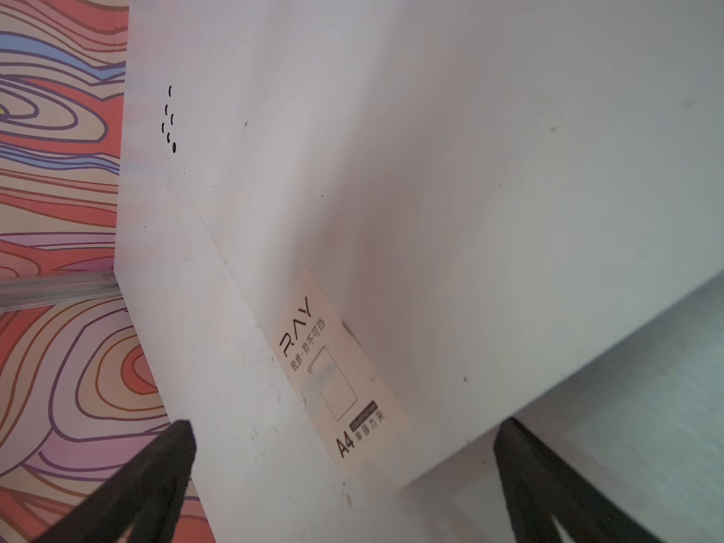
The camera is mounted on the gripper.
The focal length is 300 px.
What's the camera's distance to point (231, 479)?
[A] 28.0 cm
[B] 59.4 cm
A
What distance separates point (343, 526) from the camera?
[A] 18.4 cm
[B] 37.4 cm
A
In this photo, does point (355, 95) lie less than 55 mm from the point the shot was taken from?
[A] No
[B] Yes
A
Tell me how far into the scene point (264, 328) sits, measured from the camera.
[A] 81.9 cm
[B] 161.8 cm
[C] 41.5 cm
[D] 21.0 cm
D
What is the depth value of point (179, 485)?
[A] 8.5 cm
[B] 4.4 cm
A
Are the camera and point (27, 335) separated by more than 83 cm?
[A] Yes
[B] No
B
